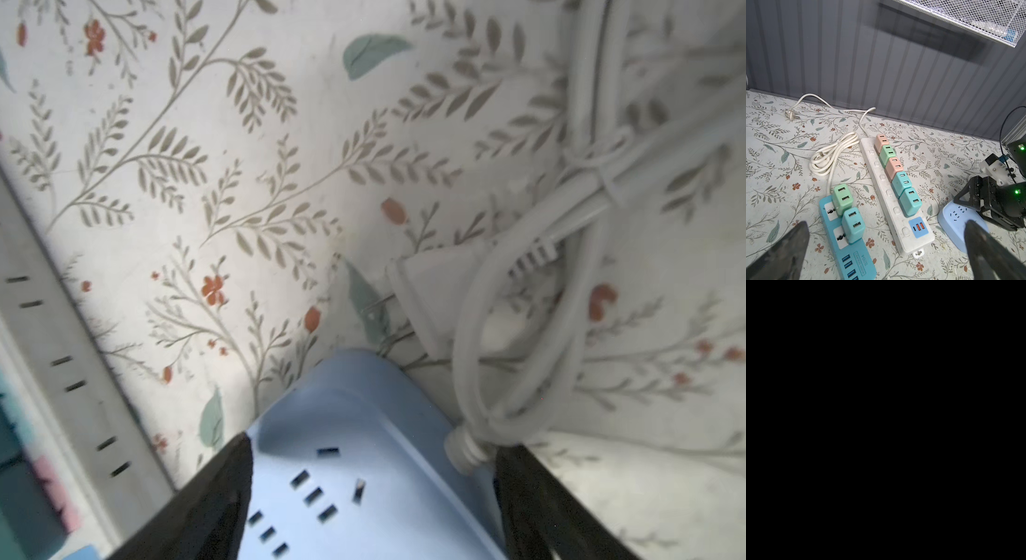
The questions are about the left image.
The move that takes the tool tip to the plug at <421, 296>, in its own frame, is 1.7 cm right, 3.4 cm up and 2.9 cm forward.
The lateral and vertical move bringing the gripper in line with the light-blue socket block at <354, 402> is 0.4 cm left and 1.5 cm up.
